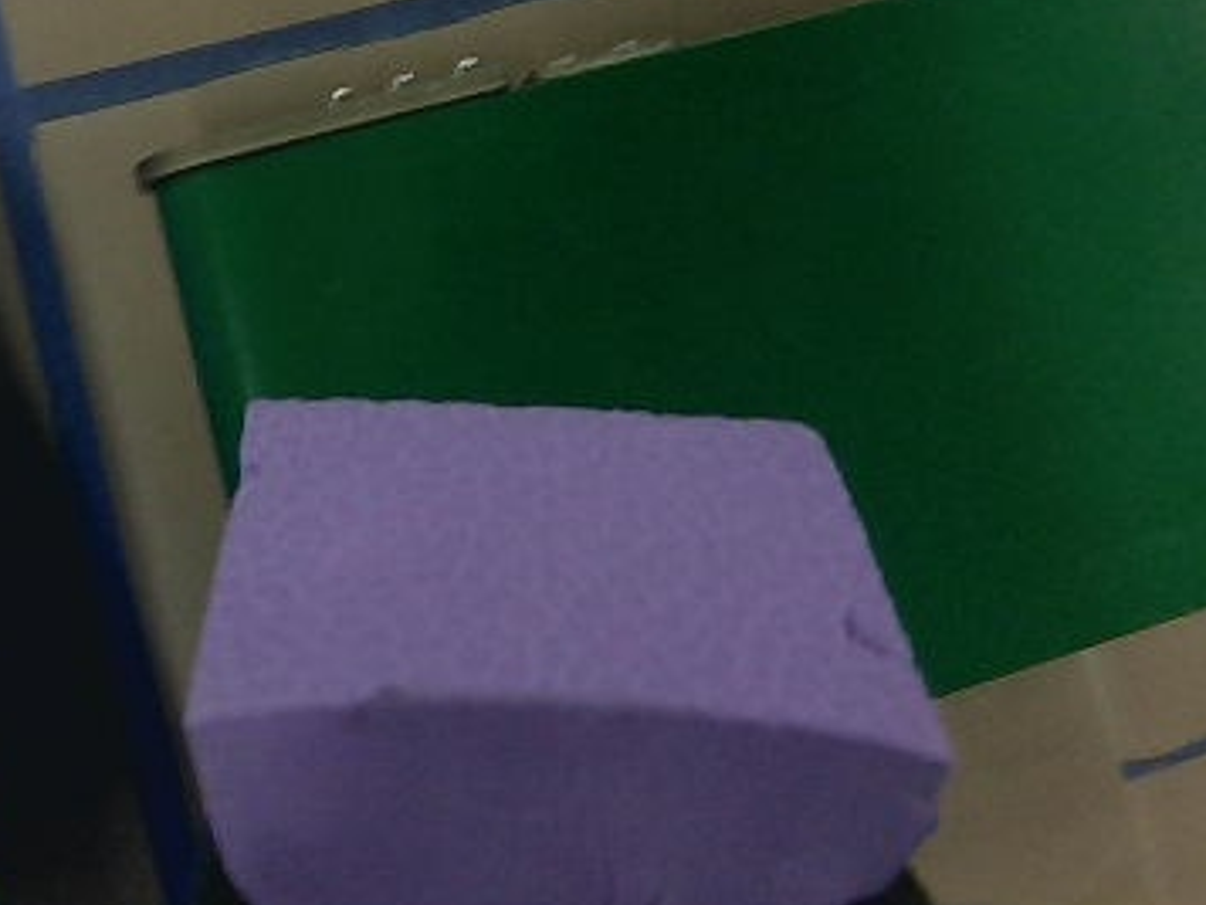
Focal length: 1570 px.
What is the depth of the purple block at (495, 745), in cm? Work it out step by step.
True span: about 5.8 cm
Edge pixels: (194, 745), (950, 745)
Apparent span = 950 - 194 = 756 px
Depth = focal length * true span / apparent span = 1570 * 5.8 / 756 = 12.0 cm
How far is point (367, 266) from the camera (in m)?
0.326
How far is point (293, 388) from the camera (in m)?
0.322
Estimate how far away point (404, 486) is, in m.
0.150
